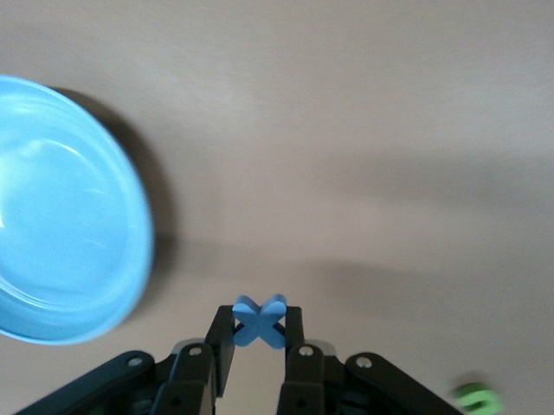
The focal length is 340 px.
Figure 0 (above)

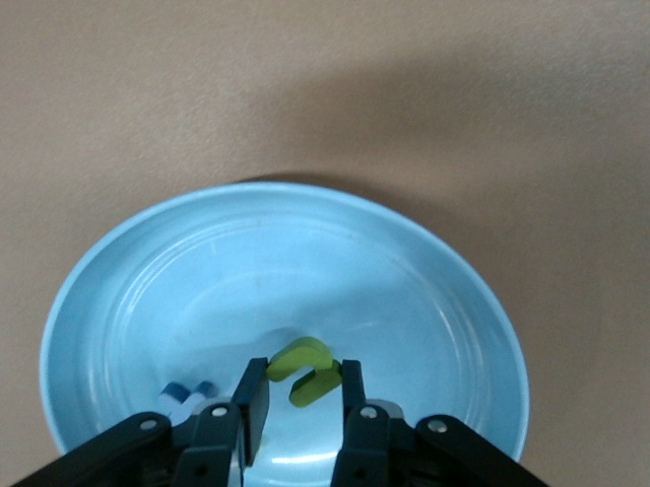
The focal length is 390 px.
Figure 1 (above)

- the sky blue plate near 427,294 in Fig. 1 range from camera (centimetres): 16.0
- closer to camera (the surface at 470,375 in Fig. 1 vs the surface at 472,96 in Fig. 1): surface at 472,96 in Fig. 1
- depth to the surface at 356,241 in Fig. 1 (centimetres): 15.4
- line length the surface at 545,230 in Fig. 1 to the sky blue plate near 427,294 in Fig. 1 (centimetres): 5.5
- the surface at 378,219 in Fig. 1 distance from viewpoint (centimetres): 13.7
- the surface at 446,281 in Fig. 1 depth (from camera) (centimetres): 14.8
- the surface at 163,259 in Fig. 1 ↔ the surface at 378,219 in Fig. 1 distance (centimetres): 9.0
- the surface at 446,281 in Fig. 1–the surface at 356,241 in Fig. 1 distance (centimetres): 3.7
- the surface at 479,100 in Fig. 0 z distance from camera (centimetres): 20.7
